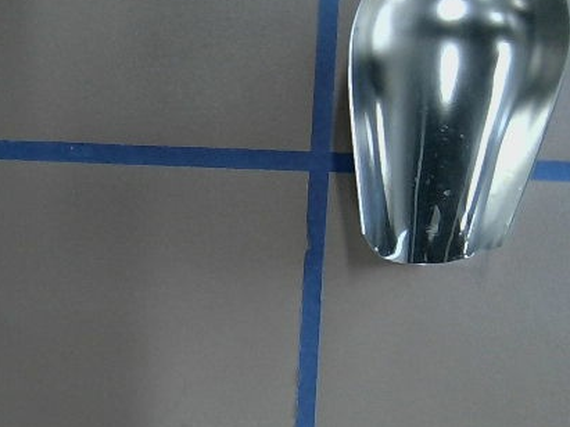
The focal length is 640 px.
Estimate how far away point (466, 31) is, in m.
0.29
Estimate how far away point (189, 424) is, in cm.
33.4
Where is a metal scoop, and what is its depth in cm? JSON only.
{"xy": [459, 50], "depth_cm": 29.0}
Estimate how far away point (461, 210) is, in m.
0.30
